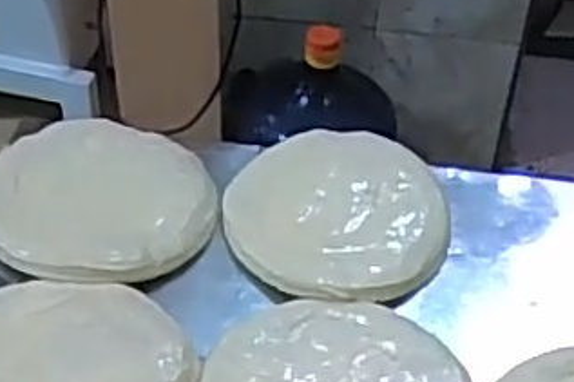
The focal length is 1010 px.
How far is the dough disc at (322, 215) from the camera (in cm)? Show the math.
Opposite edges: (222, 217), (451, 217)
True span ≈ 20.8 cm
Apparent span = 451 - 222 = 229 px
Distance = focal length × true span / apparent span = 1010 × 20.8 / 229 = 91.7 cm
